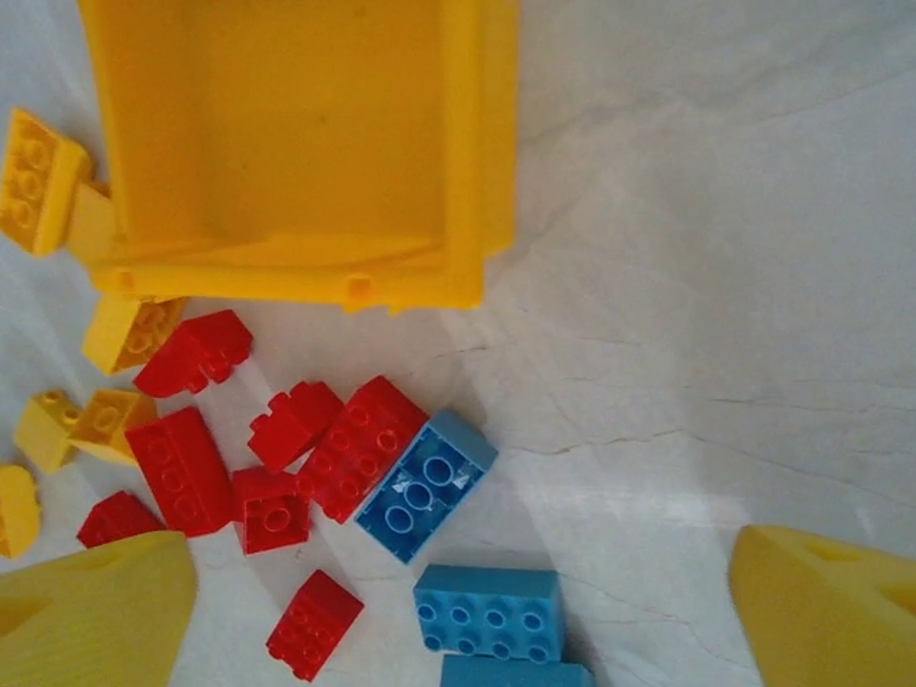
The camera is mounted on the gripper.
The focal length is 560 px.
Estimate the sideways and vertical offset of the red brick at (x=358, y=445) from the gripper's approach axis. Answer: left: 4.2 centimetres and down: 7.3 centimetres
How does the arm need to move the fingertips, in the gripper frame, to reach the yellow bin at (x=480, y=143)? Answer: right: 0.5 centimetres, up: 5.6 centimetres and forward: 8.1 centimetres
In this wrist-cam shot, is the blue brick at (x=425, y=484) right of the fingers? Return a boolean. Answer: false
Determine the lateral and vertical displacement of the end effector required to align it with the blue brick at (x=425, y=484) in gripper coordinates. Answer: left: 1.3 centimetres and down: 8.2 centimetres
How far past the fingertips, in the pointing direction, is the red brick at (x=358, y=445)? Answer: approximately 13.1 centimetres
